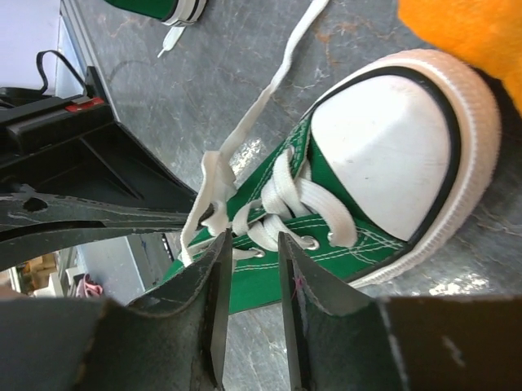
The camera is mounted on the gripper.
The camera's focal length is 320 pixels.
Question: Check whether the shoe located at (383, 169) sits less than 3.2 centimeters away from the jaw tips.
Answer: no

